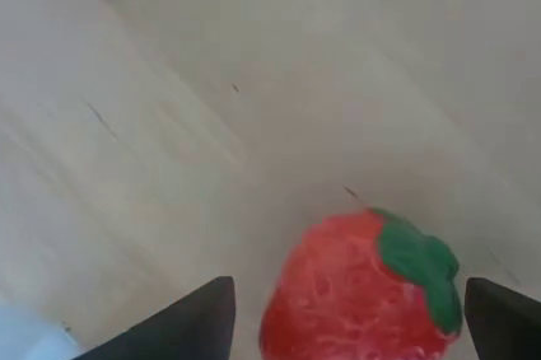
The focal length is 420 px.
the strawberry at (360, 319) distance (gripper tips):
2 cm.
